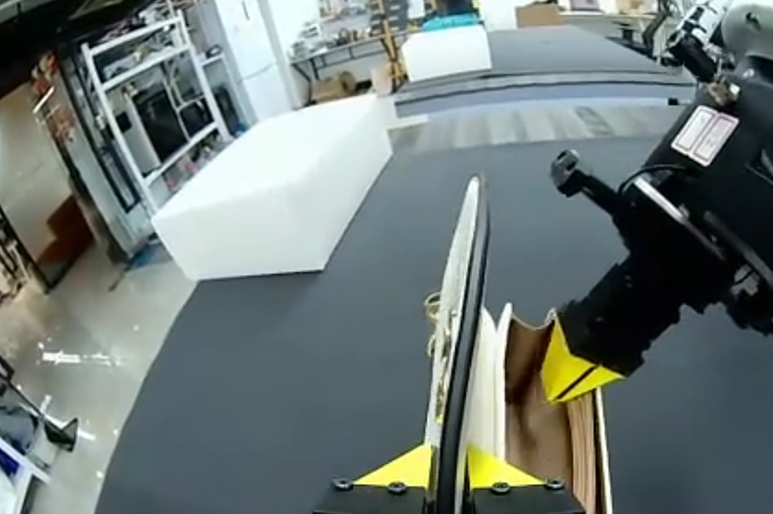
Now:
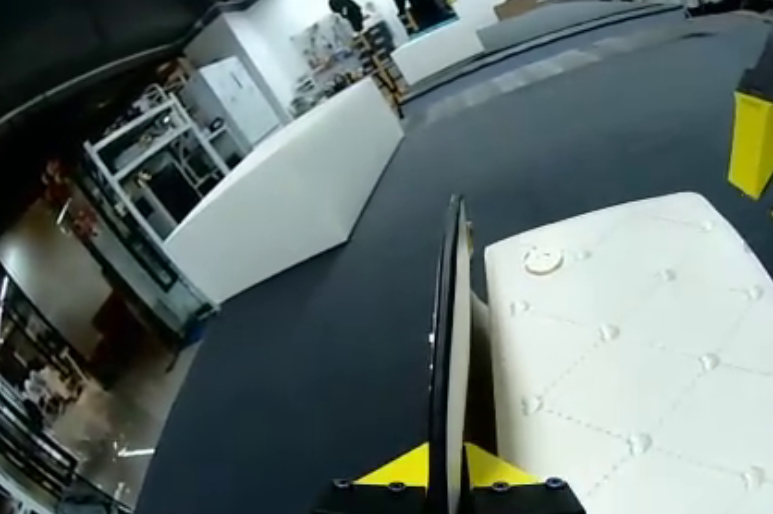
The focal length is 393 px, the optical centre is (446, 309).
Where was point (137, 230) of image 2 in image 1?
[112, 144]
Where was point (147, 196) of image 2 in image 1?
[128, 112]
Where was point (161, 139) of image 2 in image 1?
[157, 55]
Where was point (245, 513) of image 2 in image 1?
[220, 497]
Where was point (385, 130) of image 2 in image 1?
[375, 151]
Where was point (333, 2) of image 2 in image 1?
out of view
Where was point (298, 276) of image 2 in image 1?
[273, 286]
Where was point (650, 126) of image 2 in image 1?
[603, 246]
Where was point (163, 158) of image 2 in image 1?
[154, 74]
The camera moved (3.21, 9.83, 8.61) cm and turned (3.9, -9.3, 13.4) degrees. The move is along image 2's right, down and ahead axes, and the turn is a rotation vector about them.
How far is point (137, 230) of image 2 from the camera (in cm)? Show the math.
Match in image 1: (112, 144)
Lens distortion: too large to triangulate
Depth by eye ≈ 221.9 cm
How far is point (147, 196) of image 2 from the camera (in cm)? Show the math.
Match in image 1: (128, 112)
Lens distortion: too large to triangulate
Depth by eye ≈ 247.0 cm
